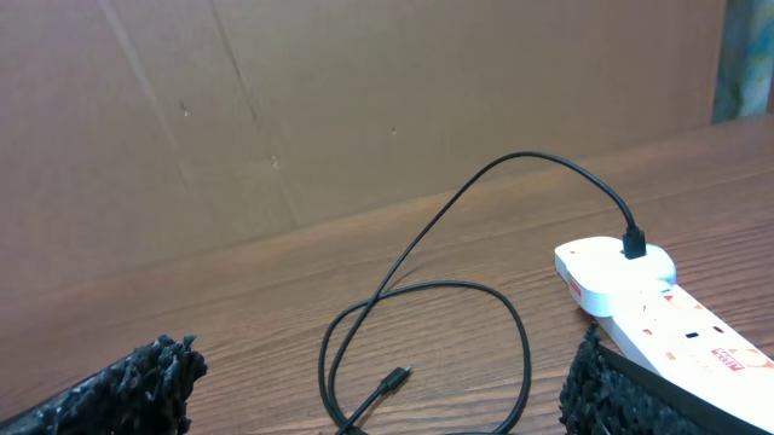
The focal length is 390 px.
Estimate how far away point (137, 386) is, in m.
0.074
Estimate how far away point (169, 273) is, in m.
0.630
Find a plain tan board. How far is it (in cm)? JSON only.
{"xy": [406, 88], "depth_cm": 56.9}
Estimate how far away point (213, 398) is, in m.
0.358
